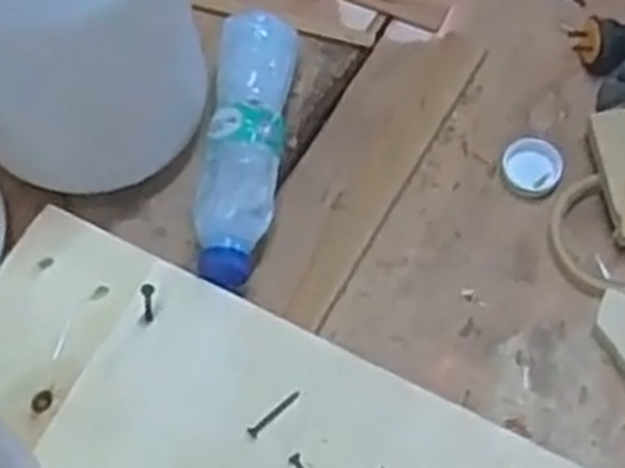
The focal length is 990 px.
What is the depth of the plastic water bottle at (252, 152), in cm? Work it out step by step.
Edges: (264, 12), (220, 287)
Real size ≈ 18.3 cm
Size in the image = √((264 − 220)² + (287 − 12)²) = 278 px
Distance from the camera = focal length × real size ÷ size in the image = 990 × 18.3 ÷ 278 = 65.2 cm
